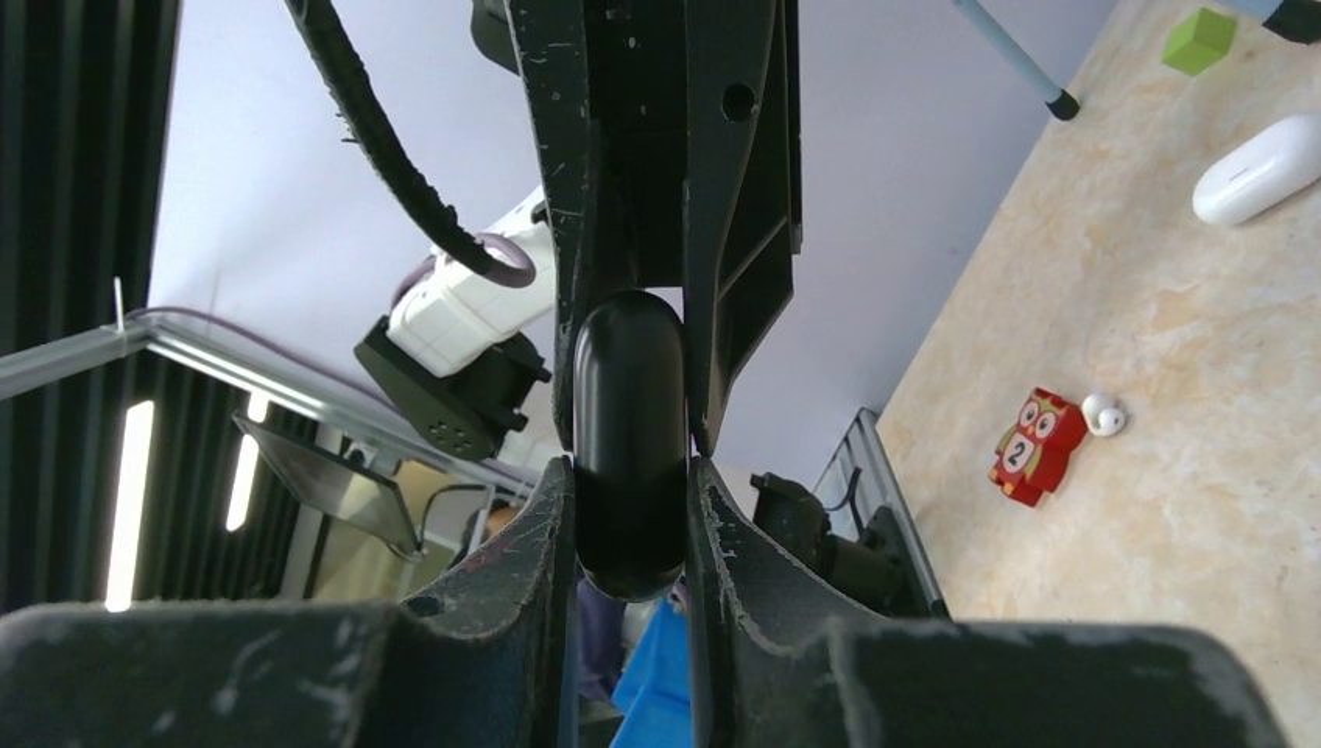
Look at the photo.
Operator: How long is the red owl toy, as best you can tell? Reply in plain English.
Robot: Maybe 7.0 centimeters.
Operator: distance from camera to the white earbud? Reply in plain English.
Robot: 38.5 centimeters.
Operator: Can you estimate how wide the red owl toy actually is? Reply in plain English.
Robot: I'd put it at 4.5 centimeters.
